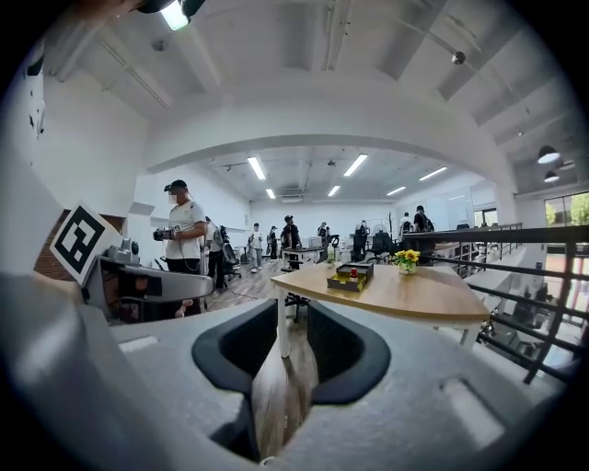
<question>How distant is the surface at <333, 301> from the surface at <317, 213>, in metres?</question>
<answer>5.336 metres</answer>
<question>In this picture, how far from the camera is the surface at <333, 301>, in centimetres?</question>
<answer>62.5 centimetres</answer>
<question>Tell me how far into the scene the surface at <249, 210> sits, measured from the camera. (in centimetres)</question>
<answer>593.3 centimetres</answer>
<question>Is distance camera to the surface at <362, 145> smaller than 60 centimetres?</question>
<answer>No</answer>
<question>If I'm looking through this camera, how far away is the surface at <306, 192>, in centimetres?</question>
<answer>580.4 centimetres</answer>
